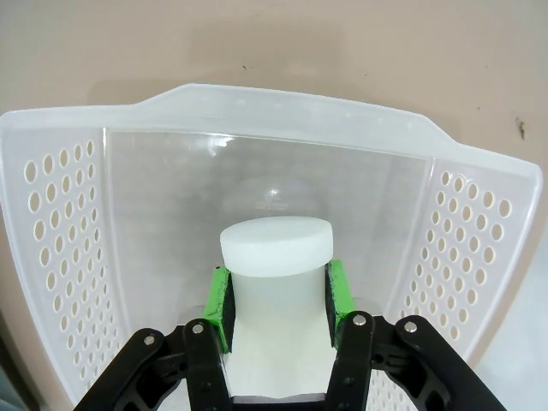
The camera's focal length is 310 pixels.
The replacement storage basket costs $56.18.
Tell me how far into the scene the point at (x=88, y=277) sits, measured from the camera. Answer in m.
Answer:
around 0.141 metres
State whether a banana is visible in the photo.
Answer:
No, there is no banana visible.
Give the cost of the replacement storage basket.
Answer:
$56.18
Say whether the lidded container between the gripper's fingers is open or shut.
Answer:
It is shut.
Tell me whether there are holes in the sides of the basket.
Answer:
Yes, the sides of the basket have many holes.
